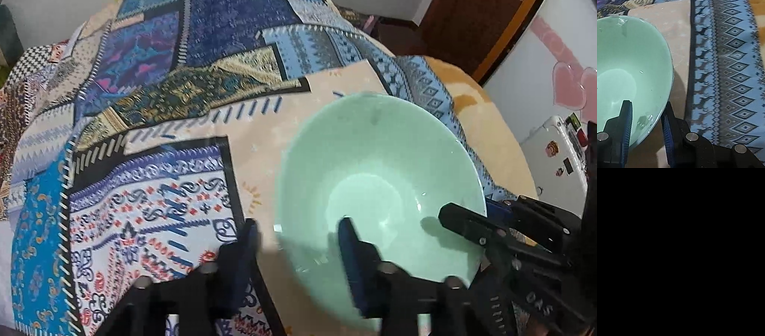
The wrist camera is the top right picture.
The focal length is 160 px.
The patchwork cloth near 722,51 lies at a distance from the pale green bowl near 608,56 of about 132 mm.
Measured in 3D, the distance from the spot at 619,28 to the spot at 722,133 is 144 mm.
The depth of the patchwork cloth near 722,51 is 184 mm.
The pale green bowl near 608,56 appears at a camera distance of 164 mm.
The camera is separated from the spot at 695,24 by 199 mm.
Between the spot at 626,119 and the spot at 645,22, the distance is 89 mm.
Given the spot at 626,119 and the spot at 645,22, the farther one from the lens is the spot at 645,22.
